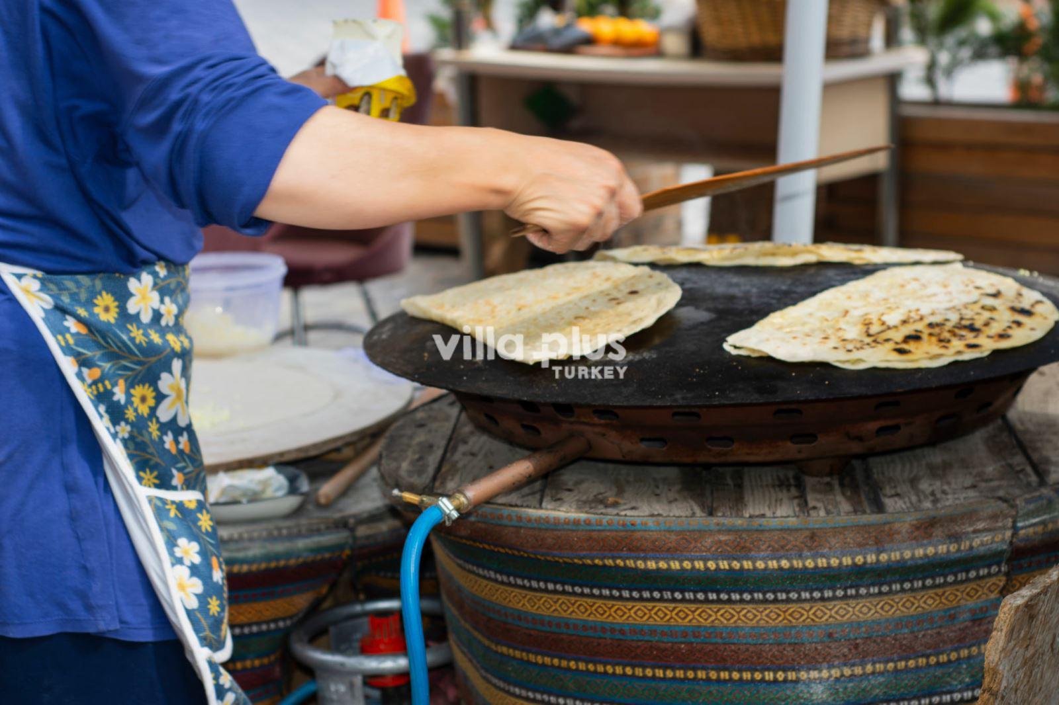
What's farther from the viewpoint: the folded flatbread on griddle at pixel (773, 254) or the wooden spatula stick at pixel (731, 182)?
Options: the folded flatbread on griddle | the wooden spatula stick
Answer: the folded flatbread on griddle
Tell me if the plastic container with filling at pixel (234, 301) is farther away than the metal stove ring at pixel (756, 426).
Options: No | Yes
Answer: Yes
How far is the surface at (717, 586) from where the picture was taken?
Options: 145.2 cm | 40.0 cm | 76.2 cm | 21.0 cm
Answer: 145.2 cm
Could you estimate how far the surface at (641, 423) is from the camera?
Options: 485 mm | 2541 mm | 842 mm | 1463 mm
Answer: 1463 mm
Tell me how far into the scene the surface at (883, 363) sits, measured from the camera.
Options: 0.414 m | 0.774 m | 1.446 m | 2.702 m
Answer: 1.446 m
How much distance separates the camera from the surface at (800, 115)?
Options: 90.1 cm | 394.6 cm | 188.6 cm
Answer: 188.6 cm
